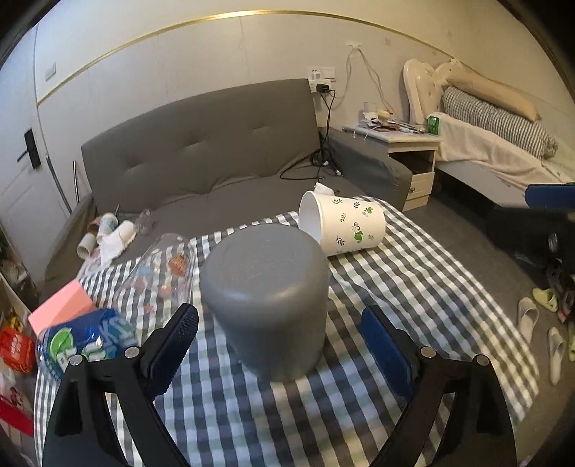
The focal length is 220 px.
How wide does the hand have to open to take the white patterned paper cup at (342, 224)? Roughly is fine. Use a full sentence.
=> Edge to edge, the white patterned paper cup at (342, 224) spans 58 mm.
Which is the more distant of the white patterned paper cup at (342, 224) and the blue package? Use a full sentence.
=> Looking at the white patterned paper cup at (342, 224) and the blue package, the one further back is the white patterned paper cup.
